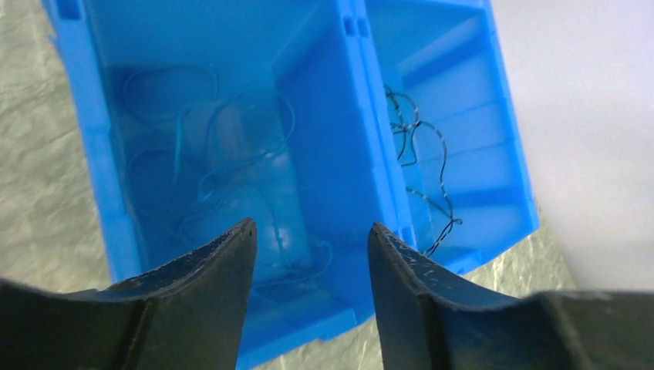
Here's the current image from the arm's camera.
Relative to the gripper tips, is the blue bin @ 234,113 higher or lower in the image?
higher
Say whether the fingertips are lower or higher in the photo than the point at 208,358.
higher
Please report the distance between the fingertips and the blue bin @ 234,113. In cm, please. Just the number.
16.1
